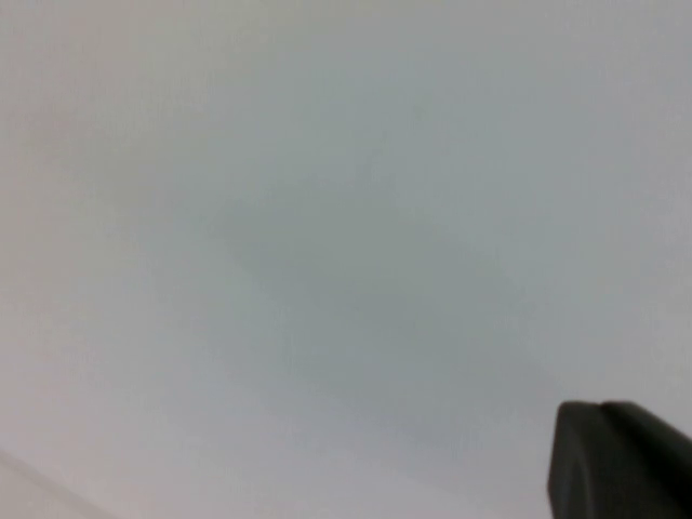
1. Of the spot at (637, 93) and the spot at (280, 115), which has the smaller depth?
The spot at (637, 93)
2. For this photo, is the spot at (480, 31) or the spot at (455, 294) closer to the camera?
The spot at (480, 31)
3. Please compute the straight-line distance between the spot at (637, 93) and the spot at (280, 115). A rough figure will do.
8 inches
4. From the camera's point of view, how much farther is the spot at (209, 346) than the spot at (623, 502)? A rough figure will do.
17 inches
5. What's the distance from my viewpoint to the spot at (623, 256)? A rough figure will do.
16 inches
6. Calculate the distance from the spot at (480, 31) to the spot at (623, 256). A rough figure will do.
6 inches
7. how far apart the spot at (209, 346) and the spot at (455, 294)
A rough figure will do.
8 inches
